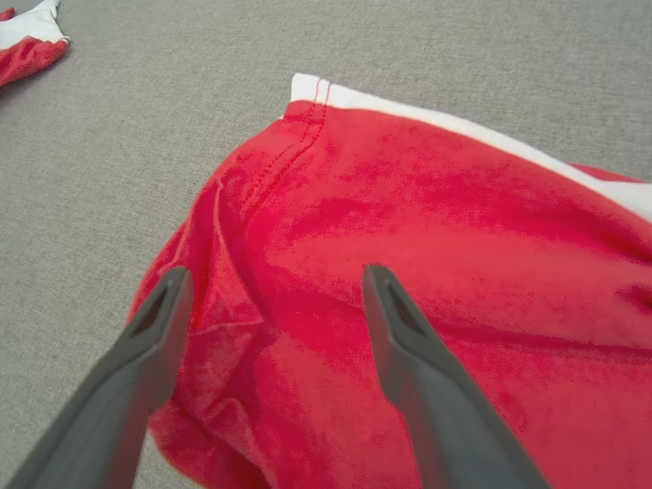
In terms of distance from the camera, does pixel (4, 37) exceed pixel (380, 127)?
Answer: Yes
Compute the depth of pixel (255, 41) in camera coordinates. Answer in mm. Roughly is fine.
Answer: 265 mm
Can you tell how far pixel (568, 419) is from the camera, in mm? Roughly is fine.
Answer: 148 mm
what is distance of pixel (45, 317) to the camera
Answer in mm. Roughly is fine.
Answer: 209 mm
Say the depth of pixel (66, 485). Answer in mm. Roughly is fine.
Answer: 54 mm
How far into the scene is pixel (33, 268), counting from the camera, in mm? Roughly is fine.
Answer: 225 mm
